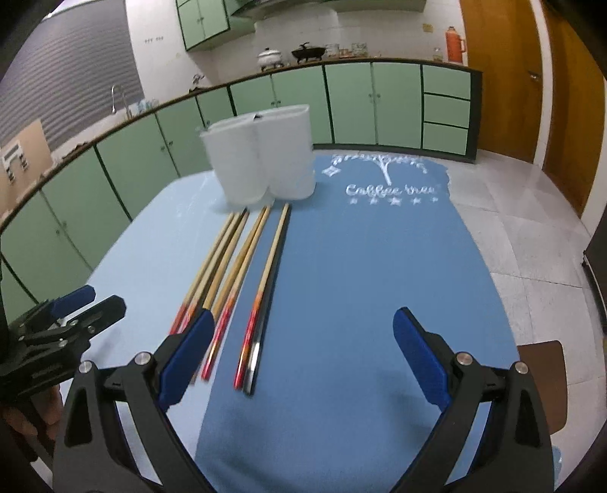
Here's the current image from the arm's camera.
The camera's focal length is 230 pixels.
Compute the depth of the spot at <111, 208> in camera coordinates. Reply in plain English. The camera sees the spot at <111, 208> at a depth of 106.9 cm.
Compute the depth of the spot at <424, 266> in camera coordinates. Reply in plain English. The camera sees the spot at <424, 266> at a depth of 20.4 cm.
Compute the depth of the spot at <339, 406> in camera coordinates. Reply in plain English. The camera sees the spot at <339, 406> at a depth of 12.9 cm.
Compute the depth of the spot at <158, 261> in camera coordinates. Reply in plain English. The camera sees the spot at <158, 261> at a depth of 27.7 cm.
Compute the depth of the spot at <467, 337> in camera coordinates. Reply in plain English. The camera sees the spot at <467, 337> at a depth of 14.3 cm.
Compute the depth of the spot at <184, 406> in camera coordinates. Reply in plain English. The camera sees the spot at <184, 406> at a depth of 13.5 cm.
